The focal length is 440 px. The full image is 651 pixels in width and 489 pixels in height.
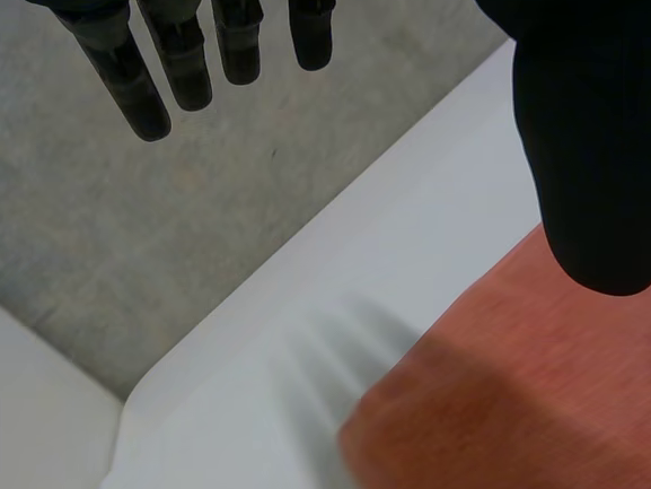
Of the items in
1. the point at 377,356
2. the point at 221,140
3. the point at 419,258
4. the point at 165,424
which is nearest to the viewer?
the point at 377,356

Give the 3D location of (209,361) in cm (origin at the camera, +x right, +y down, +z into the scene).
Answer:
(-12.0, 12.1, 45.7)

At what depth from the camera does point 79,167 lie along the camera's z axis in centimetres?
51.1

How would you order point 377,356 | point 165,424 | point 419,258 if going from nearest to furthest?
point 377,356, point 419,258, point 165,424

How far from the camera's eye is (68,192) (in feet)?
1.68

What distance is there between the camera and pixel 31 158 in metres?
0.49

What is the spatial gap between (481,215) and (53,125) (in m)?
0.47

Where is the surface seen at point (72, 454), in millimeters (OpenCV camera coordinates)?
(-234, 194, 408)

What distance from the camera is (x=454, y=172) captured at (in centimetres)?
41.2

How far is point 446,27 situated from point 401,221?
381mm

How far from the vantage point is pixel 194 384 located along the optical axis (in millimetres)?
438

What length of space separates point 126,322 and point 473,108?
0.50 m

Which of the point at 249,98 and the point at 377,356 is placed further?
the point at 249,98

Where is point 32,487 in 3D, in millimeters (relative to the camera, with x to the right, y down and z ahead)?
(-230, 190, 347)

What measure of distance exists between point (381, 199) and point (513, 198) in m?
0.19

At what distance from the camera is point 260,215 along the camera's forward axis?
0.59 metres

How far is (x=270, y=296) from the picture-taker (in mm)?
484

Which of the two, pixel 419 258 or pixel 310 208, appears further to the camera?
pixel 310 208

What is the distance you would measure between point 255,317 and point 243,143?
23.1 centimetres

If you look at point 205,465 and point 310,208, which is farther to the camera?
point 310,208

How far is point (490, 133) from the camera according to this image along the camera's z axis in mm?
426

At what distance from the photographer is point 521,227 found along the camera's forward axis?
28.4 cm

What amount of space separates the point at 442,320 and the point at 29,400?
0.40m
